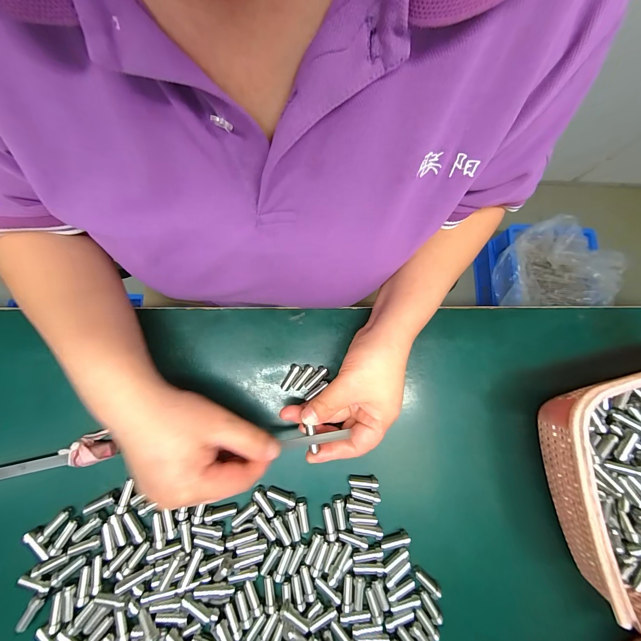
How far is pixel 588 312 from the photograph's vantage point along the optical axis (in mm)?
322

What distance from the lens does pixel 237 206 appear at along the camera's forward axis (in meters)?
0.199

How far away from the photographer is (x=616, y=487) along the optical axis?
0.821ft

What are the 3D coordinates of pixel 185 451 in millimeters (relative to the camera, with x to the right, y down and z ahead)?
(-89, 87, 188)

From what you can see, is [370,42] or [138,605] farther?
[138,605]

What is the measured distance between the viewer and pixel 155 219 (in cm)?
19.3

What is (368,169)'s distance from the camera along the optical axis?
180 millimetres

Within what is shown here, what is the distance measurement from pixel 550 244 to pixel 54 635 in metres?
1.305

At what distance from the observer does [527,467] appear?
0.283 m

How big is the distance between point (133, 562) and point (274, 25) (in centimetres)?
38.3

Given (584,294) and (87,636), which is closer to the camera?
(87,636)

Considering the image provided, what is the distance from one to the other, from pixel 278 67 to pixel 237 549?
0.348 metres

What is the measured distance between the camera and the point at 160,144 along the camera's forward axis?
0.168 meters

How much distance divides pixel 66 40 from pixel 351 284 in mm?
219

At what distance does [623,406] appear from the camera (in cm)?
27.0

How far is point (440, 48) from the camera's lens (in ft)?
0.450

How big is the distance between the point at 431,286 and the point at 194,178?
0.668 ft

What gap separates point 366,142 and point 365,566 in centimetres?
33.6

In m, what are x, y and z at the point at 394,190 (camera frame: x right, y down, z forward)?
(0.050, -0.087, 0.190)

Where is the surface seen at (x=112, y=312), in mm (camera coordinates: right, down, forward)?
(-169, -6, 230)

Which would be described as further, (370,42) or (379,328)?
(379,328)

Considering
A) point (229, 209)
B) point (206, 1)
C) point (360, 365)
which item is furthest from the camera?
point (360, 365)

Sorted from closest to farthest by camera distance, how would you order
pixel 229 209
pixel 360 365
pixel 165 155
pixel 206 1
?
pixel 206 1, pixel 165 155, pixel 229 209, pixel 360 365
